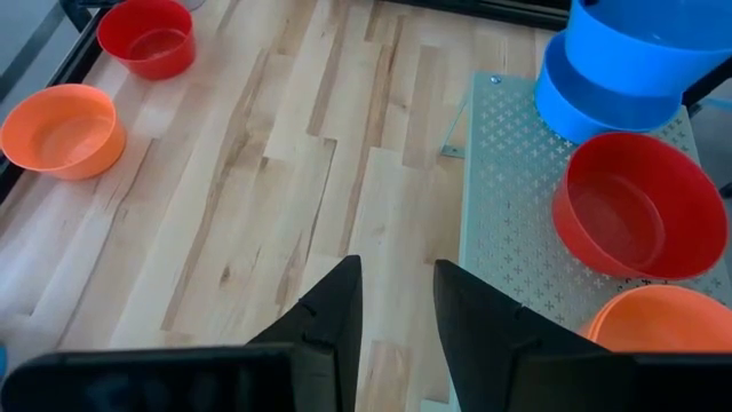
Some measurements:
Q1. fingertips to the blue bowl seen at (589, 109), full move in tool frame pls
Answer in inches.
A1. 6.8 in to the right, 1.2 in up and 8.6 in forward from the fingertips.

